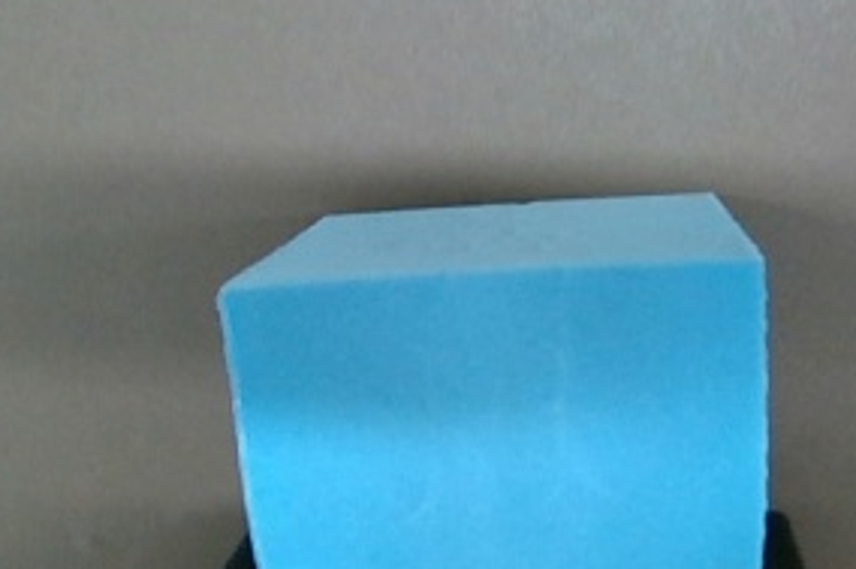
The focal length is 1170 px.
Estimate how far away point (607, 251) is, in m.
0.144
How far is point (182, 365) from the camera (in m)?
0.187
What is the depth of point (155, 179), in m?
0.185
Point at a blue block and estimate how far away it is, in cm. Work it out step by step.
Position in the image: (504, 404)
Edge pixels: (249, 516), (763, 476)
Apparent size = √((763 − 249)² + (516 − 476)²) = 516 px
Physical size ≈ 6.1 cm
Depth = focal length × physical size / apparent size = 1170 × 6.1 / 516 = 13.8 cm
